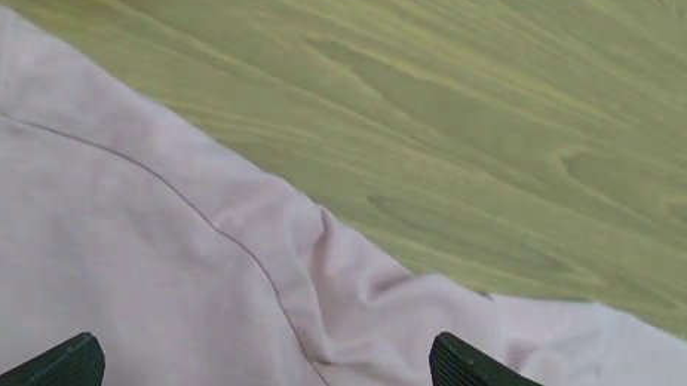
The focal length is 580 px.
1. Which way, and how far, should the hand shift sideways to be centered on the cloth at pixel column 8, row 204?
(A) right: 3.9 in (B) left: 3.9 in
(B) left: 3.9 in
2. Would a 2 in advance of the TCP along its approach vector fall short of the cloth at pixel column 8, row 204?
(A) Yes (B) No
(A) Yes
